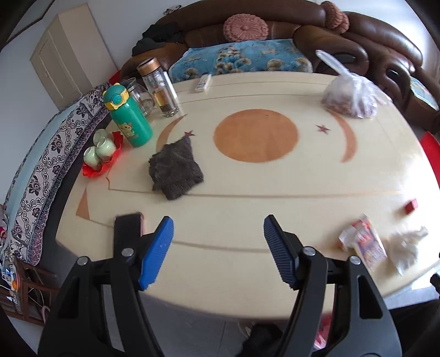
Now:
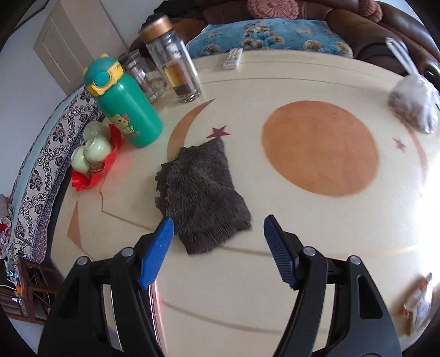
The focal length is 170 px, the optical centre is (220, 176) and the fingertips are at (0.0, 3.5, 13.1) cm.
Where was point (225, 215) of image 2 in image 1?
[187, 173]
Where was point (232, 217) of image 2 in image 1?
[192, 174]
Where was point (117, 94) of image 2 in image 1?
[124, 109]
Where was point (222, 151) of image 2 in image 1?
[189, 144]
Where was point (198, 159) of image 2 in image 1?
[174, 148]
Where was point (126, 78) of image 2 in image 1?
[130, 99]
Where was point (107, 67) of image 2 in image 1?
[120, 92]
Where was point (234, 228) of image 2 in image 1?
[193, 181]
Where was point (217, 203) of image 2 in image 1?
[183, 167]
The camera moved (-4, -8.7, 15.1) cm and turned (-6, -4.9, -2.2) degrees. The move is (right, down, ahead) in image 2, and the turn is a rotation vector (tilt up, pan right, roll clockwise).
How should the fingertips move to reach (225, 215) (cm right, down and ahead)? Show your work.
Match in image 1: (187, 173)
Lens distortion: small
Corrected for the turn = (187, 173) rotated by (6, 4.9, 2.2) degrees = (202, 154)
Disparity in y = 154 - 215 = -61 px
Pixels from centre = 154 - 176 = -22 px
Depth = (focal length × move down - pixels from centre × move ahead) / disparity = (170 × (-8.7) - (-22) × 15.1) / (-61) = (-1479 - (-332.2)) / (-61) = -1146.8 / (-61) = 18.8 cm
Right of the camera ≈ 0.6 cm
Down from the camera ≈ 4.5 cm
From the fingertips = (right, down, depth) - fingertips = (0.6, 4.5, 18.8) - (0.0, 3.5, 13.1) = (0.6, 1.0, 5.7) cm
Would the fingertips close on that exact spot? no
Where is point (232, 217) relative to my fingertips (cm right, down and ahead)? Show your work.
Match in image 1: (192, 174)
Lens distortion: small
Corrected for the turn = (192, 174) rotated by (6, 4.9, 2.2) degrees = (207, 155)
Disparity in y = 155 - 217 = -62 px
Pixels from centre = 155 - 176 = -21 px
Depth = (focal length × move down - pixels from centre × move ahead) / disparity = (170 × (-8.7) - (-21) × 15.1) / (-62) = (-1479 - (-317.1)) / (-62) = -1161.9 / (-62) = 18.7 cm
Right of the camera = (x - centre x) × depth / focal length = (232 - 220) × 18.7 / 170 = 1.3 cm
Down from the camera = (y - centre y) × depth / focal length = (217 - 176) × 18.7 / 170 = 4.5 cm
From the fingertips = (right, down, depth) - fingertips = (1.3, 4.5, 18.7) - (0.0, 3.5, 13.1) = (1.3, 1.0, 5.6) cm
Would the fingertips close on that exact spot? no
